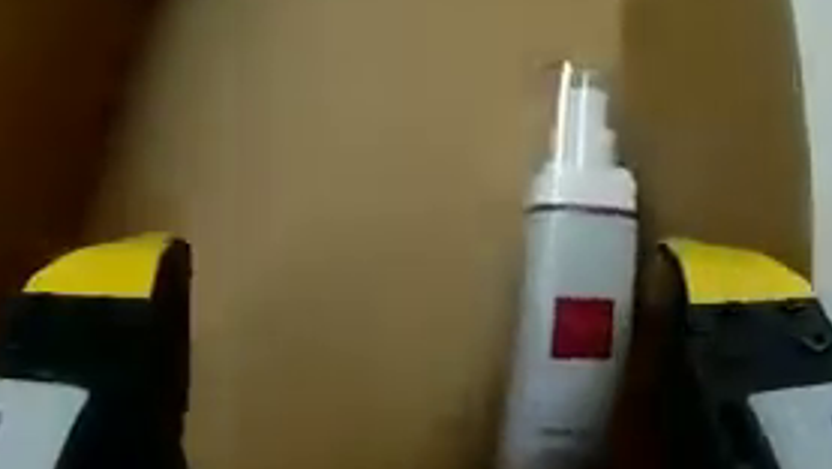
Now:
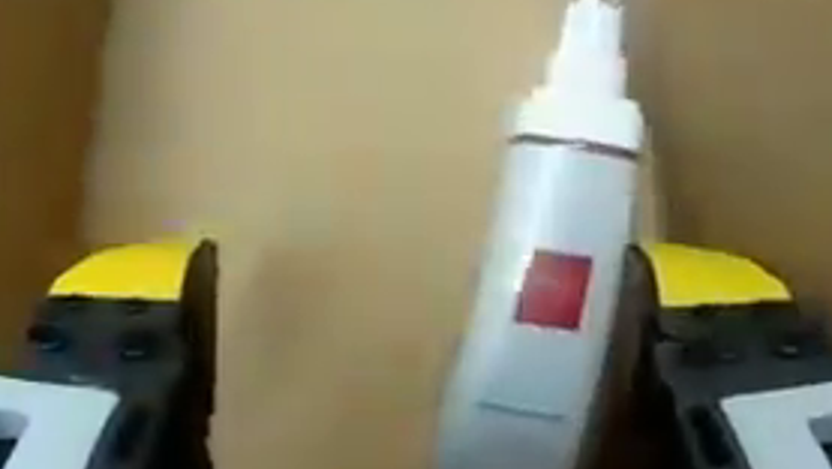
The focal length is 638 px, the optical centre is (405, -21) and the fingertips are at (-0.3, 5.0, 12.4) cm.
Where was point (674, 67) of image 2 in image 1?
[657, 160]
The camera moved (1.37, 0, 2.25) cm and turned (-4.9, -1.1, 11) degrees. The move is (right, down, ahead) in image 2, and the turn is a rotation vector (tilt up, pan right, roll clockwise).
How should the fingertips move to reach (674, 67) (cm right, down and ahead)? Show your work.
Same point in image 1: (657, 160)
Lens distortion: too large to triangulate
Depth by eye ≈ 14.0 cm
Right of the camera ≈ 6.3 cm
Down from the camera ≈ 2.1 cm
From the fingertips = (right, down, depth) - fingertips = (6.3, 2.1, 14.0) - (-0.3, 5.0, 12.4) = (6.6, -2.9, 1.6) cm
Would closing now pinch that exact spot? no
